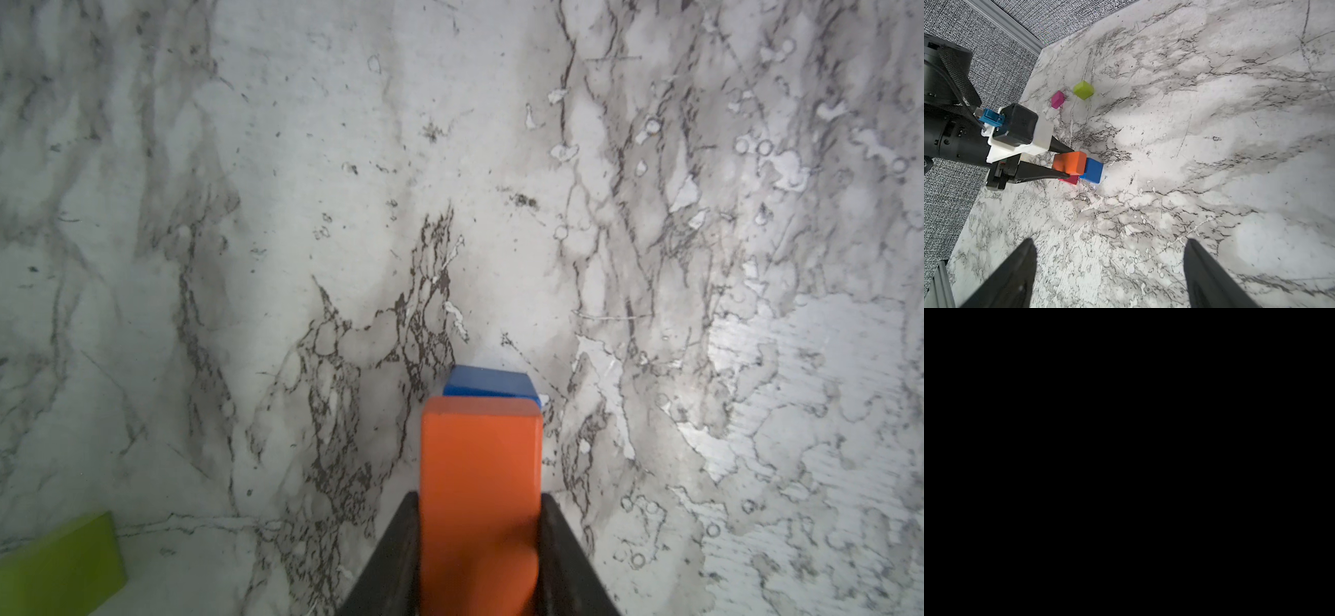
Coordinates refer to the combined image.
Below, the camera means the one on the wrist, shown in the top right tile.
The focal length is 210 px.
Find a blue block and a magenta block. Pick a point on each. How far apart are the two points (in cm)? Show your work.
Blue block: at (1091, 171), depth ≈ 31.0 cm
Magenta block: at (1057, 100), depth ≈ 49.1 cm
Gap in the image plane ≈ 15.6 cm
Depth gap = 49.1 - 31.0 = 18.1 cm
Distance = √(gap in the image plane² + depth gap²) = √(15.6² + 18.1²) = 23.9 cm
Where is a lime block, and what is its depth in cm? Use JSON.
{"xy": [1083, 89], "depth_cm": 41.4}
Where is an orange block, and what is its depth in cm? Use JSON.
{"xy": [1069, 161], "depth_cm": 30.2}
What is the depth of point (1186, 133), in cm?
25.5
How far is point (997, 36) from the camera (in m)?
0.733
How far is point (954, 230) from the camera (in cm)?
66.3
